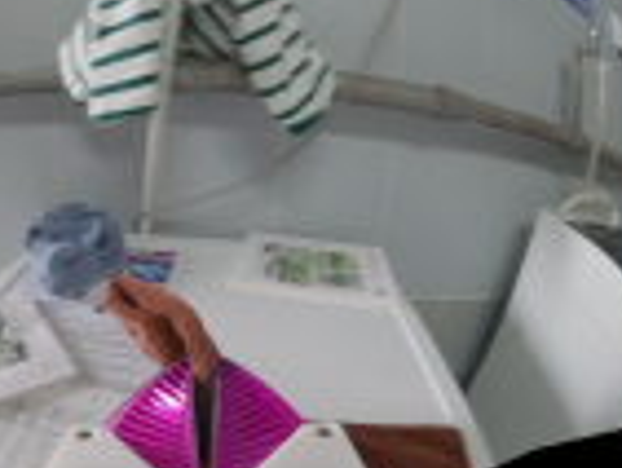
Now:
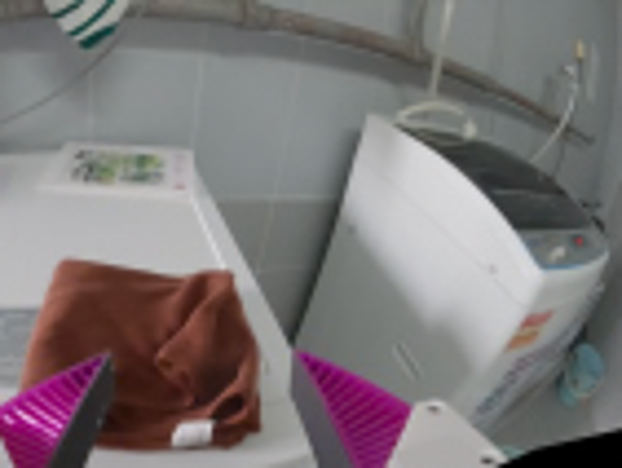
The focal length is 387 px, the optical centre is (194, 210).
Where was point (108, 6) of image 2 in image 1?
[316, 89]
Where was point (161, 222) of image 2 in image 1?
[368, 335]
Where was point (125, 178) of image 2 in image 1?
[323, 280]
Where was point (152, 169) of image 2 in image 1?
[348, 271]
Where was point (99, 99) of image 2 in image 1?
[287, 187]
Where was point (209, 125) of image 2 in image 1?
[397, 221]
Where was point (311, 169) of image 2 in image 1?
[483, 268]
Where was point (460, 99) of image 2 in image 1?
[606, 184]
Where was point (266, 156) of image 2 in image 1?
[446, 254]
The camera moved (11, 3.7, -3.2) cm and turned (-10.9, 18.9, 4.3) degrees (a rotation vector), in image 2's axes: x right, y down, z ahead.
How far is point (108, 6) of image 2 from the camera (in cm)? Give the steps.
Same point in image 1: (316, 89)
Lens distortion: too large to triangulate
Depth by eye ≈ 48.2 cm
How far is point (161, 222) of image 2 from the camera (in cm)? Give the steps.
Same point in image 1: (368, 335)
Lens distortion: too large to triangulate
Depth by eye ≈ 50.5 cm
